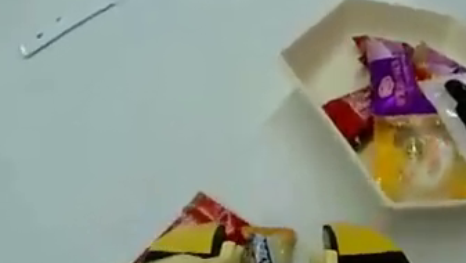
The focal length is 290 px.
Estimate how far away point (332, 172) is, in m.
0.162
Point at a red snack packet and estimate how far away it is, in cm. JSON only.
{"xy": [349, 110], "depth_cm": 17.1}
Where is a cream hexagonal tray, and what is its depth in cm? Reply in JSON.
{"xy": [324, 65], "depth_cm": 21.7}
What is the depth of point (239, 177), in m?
0.158
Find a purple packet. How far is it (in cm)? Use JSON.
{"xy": [397, 96], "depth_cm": 16.1}
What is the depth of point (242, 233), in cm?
12.7
